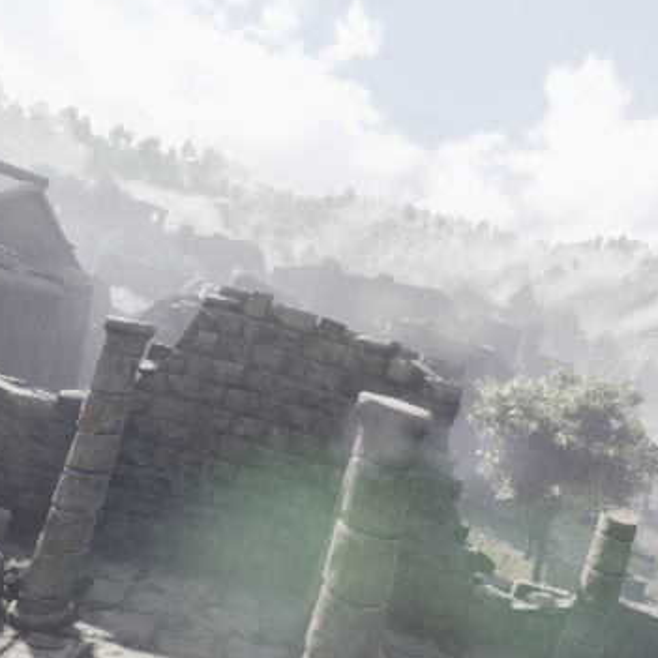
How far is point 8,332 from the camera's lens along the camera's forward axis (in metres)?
24.1

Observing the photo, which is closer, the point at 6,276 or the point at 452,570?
the point at 452,570

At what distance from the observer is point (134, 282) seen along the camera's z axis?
5827 cm

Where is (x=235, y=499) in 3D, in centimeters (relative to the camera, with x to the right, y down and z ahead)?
(-154, 298, 1051)

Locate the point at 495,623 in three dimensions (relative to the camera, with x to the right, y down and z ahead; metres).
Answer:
(3.03, 5.37, 10.17)

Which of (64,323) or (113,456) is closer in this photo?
(113,456)

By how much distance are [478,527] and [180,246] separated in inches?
2508

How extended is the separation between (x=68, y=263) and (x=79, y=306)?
1.97 m

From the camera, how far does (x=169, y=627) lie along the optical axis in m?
8.36

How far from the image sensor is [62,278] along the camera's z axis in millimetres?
23003

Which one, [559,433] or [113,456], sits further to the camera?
[559,433]

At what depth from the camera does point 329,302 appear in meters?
53.9

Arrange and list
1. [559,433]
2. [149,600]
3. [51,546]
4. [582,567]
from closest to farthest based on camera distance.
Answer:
[51,546] → [149,600] → [559,433] → [582,567]

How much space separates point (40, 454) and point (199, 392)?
274 centimetres

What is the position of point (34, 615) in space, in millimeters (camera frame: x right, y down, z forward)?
(-3558, 3584, 7821)

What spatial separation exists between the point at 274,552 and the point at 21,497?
167 inches

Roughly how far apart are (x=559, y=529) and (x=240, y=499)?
27.9m

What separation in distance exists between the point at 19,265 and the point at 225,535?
1417 cm

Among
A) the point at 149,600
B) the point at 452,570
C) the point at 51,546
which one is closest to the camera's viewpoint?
the point at 51,546

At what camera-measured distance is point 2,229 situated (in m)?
23.2

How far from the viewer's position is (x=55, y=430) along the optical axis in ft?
35.2

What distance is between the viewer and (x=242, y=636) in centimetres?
855

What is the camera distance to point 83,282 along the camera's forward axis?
27668 millimetres
